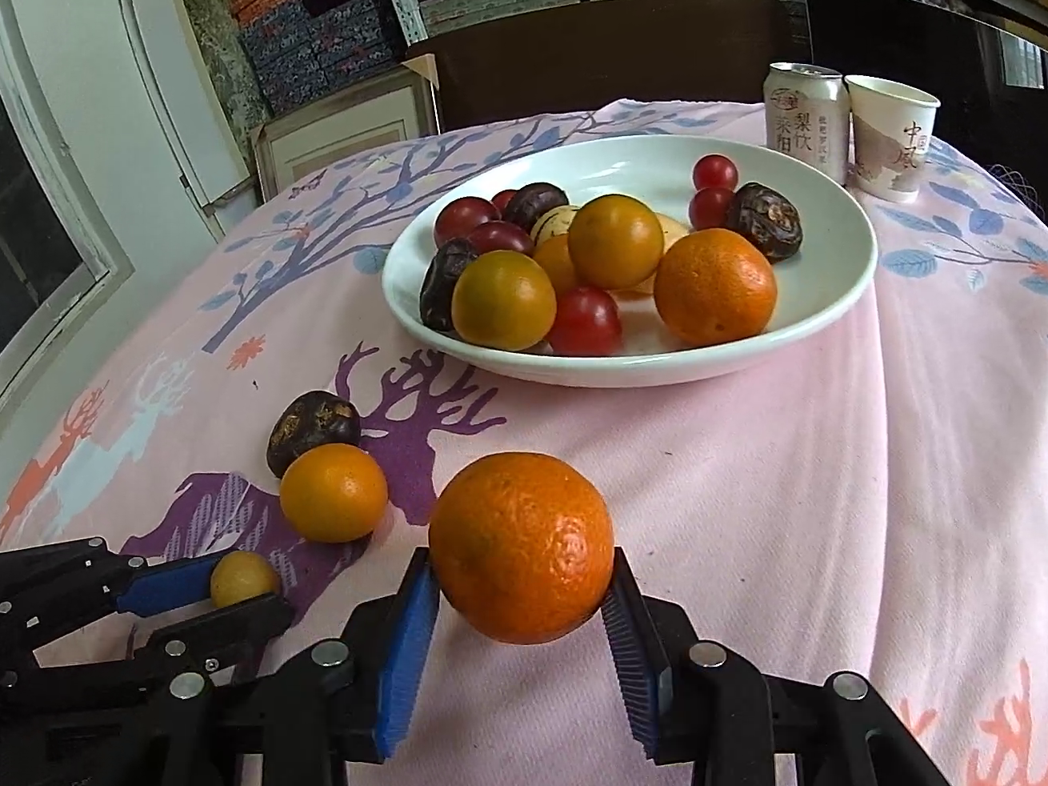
Input: With scissors working up from the picture's bottom, which of the paper cup or the orange at (519, 528) do they reach first?
Output: the orange
Input: If the paper cup drifted to the left in the image, would it gain clearance from the orange at (519, 528)?
Output: no
Input: Which appears later when sweeping across the photo from left to right, the paper cup or the orange at (519, 528)?
Output: the paper cup
Input: With scissors working down from the picture's top, which of the paper cup or the orange at (519, 528) do they reach first?
Output: the paper cup
